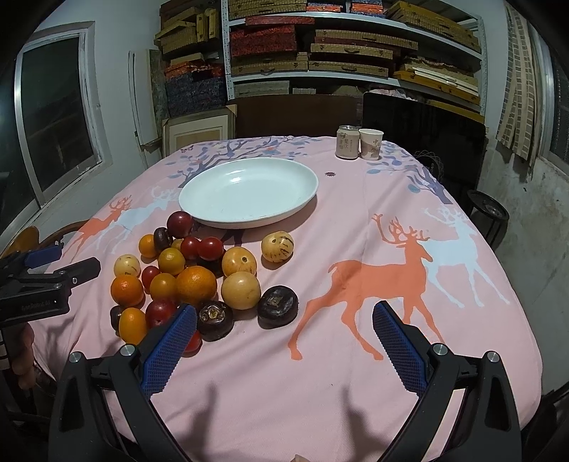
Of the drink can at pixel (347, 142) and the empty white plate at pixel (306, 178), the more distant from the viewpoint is the drink can.
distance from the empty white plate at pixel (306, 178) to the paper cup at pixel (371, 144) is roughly 27.3 centimetres
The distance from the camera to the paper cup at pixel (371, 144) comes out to 53.7 centimetres.
